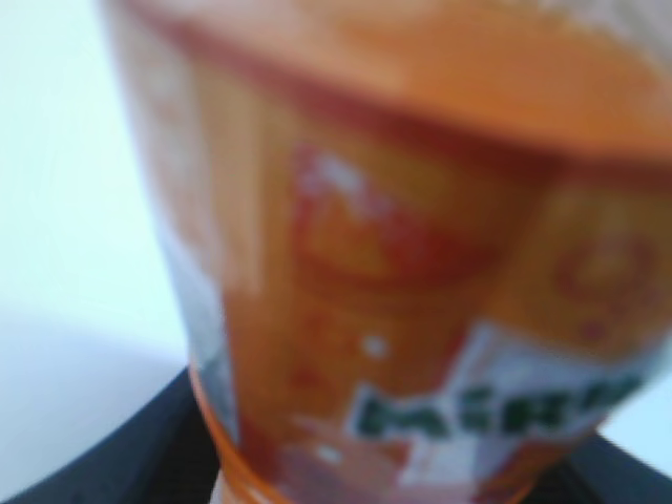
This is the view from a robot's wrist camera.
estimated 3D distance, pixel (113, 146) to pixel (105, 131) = 1.2 centimetres
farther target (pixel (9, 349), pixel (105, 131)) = Pixel (105, 131)
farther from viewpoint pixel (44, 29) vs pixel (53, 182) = Pixel (44, 29)
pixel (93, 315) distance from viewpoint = 19.7 centimetres
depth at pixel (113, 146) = 25.5 centimetres
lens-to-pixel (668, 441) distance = 18.7 centimetres
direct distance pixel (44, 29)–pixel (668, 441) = 37.3 centimetres
